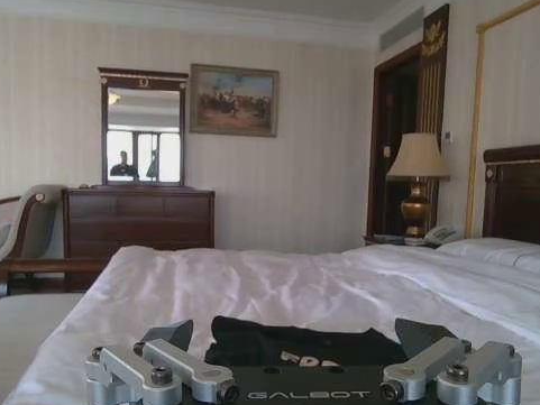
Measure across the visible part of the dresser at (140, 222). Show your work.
Real size ≈ 110.6 cm
Edge pixels: (64, 222), (212, 222)
Size in the image = 212 - 64 = 148 px
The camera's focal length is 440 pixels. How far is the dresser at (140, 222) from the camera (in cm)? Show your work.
Depth = focal length × real size / size in the image = 440 × 110.6 / 148 = 328.8 cm
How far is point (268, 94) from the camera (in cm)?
402.1
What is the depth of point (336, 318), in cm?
111.1
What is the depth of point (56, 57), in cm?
359.6
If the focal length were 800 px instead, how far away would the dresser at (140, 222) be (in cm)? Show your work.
Depth = focal length × real size / size in the image = 800 × 110.6 / 148 = 597.8 cm
